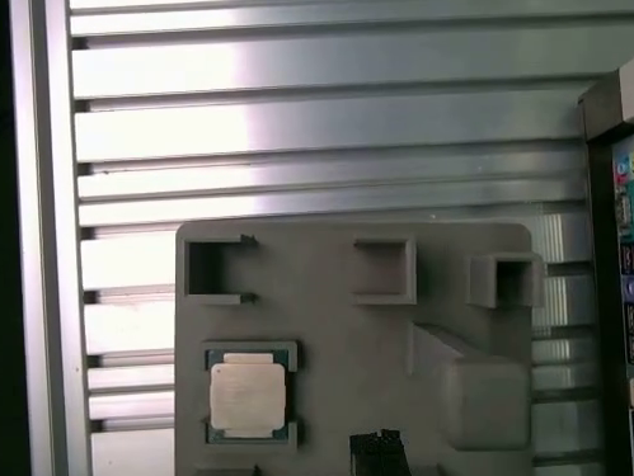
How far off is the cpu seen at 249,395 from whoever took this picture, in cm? Somewhere near 28.9 centimetres.
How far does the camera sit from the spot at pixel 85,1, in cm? Approximately 32.9 centimetres.
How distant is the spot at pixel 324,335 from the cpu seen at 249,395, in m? About 0.056 metres apart.
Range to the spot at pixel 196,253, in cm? Estimated at 28.3 centimetres.
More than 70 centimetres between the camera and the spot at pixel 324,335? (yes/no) no
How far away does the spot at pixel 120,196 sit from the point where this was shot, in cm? 32.1 centimetres.
